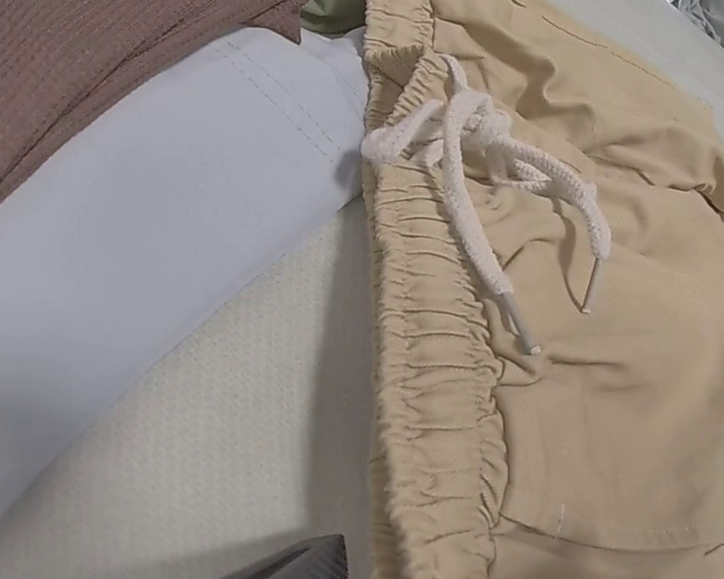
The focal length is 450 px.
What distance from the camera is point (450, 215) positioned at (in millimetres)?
137

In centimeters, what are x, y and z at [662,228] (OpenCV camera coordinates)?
(14.3, -3.3, 18.7)

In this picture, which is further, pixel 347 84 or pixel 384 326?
pixel 347 84

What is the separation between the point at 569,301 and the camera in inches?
5.27

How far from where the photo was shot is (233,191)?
0.13m

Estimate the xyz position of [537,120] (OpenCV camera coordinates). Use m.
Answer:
(0.075, -0.079, 0.190)

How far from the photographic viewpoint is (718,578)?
0.10 metres

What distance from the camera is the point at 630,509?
0.334ft

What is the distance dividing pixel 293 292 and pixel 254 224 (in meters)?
0.02

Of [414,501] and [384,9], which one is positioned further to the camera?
[384,9]

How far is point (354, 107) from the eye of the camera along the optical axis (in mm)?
158

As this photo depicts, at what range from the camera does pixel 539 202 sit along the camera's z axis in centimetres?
14.8

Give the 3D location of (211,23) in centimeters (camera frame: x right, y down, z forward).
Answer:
(-5.0, -7.7, 13.1)

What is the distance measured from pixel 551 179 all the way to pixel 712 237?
14.0 cm

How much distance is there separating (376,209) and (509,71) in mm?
105

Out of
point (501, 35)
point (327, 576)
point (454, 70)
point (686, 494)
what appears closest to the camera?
point (327, 576)

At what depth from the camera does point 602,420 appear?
117 millimetres

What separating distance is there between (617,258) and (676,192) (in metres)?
0.10

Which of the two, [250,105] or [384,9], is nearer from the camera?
[250,105]

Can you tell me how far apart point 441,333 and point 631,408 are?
0.225 feet

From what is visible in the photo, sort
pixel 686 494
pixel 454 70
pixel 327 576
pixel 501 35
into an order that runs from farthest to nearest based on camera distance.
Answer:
1. pixel 501 35
2. pixel 454 70
3. pixel 686 494
4. pixel 327 576

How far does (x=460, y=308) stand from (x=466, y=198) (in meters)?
0.04

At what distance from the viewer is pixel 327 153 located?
0.15 m
